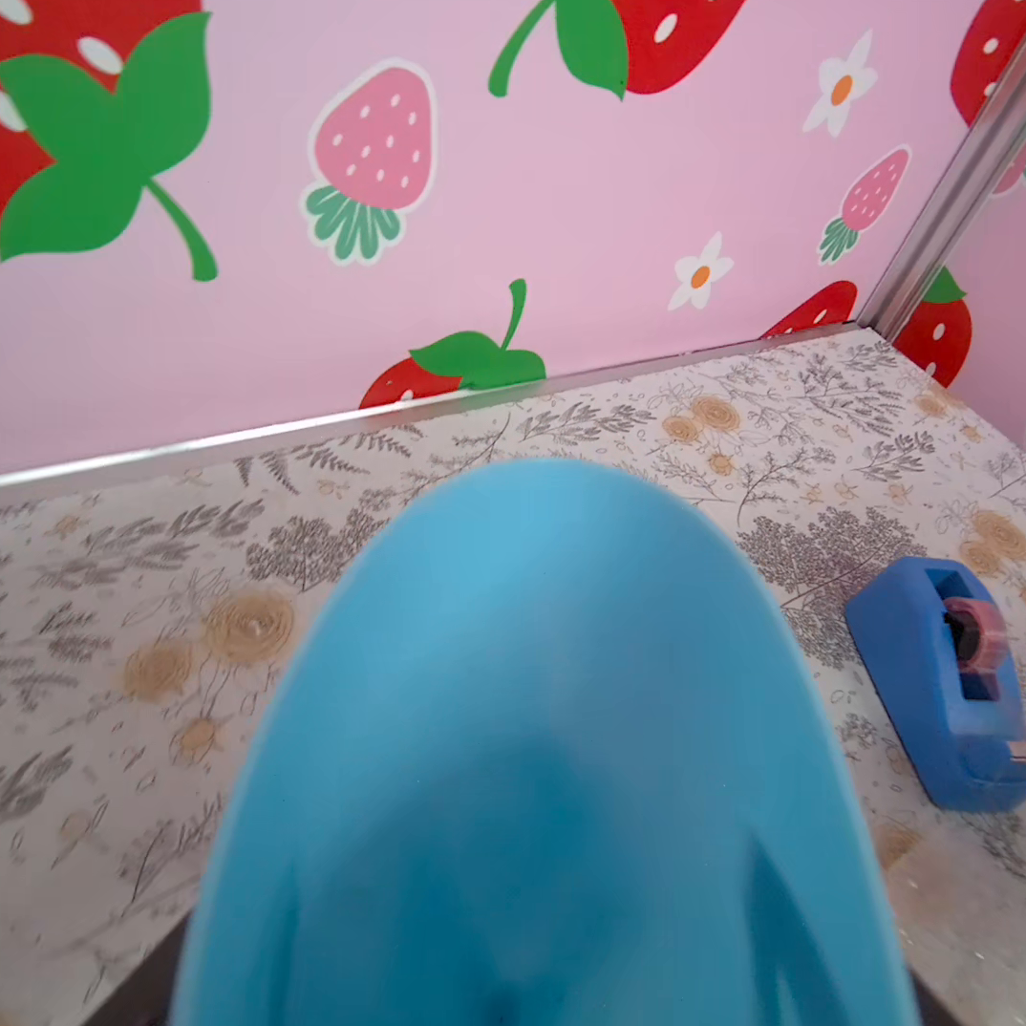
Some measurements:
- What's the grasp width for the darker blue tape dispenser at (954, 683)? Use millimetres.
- 65 millimetres wide.
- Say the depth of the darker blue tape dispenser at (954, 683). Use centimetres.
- The camera is 30.6 centimetres from the darker blue tape dispenser at (954, 683).
